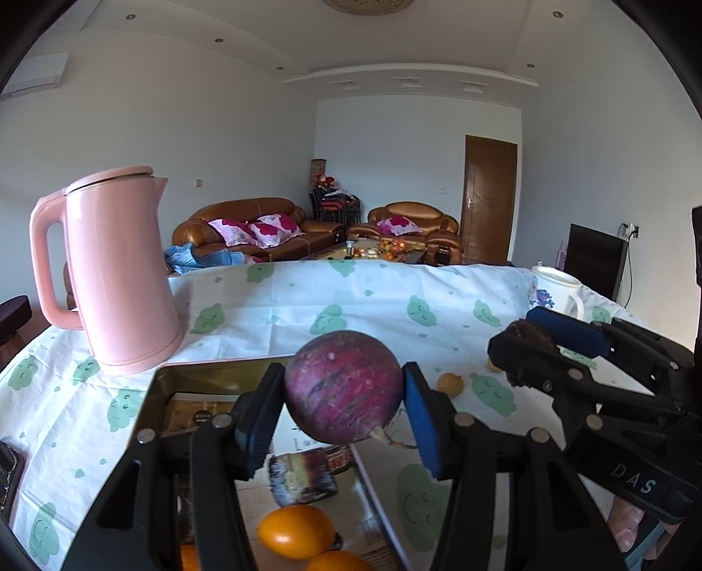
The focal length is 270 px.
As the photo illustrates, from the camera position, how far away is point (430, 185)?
382.9 cm

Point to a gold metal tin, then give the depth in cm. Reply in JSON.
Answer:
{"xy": [211, 374], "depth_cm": 21.4}

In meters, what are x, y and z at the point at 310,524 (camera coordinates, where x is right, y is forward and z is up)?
(-0.017, 0.104, -0.118)

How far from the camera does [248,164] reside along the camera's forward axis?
2974 millimetres

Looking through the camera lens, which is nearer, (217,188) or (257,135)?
(217,188)

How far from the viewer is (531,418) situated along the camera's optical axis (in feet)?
0.655

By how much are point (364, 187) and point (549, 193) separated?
2912mm

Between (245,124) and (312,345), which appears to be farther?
(245,124)

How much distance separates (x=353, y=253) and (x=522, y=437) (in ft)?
6.610

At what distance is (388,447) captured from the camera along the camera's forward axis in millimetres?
187

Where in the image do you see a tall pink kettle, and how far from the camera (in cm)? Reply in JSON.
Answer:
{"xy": [119, 272], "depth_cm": 21.0}

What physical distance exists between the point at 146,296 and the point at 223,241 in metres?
2.223

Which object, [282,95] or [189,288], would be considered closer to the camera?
[189,288]

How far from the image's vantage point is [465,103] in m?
3.117

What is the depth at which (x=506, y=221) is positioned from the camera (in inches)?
140.99

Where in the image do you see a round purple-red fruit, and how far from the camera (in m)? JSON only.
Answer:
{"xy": [343, 387], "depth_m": 0.092}

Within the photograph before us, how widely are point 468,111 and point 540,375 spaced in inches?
186.47

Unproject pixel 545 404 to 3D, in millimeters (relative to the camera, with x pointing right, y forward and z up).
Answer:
(219, 213, -112)

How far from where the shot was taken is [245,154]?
9.451 feet

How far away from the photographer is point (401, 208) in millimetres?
3735
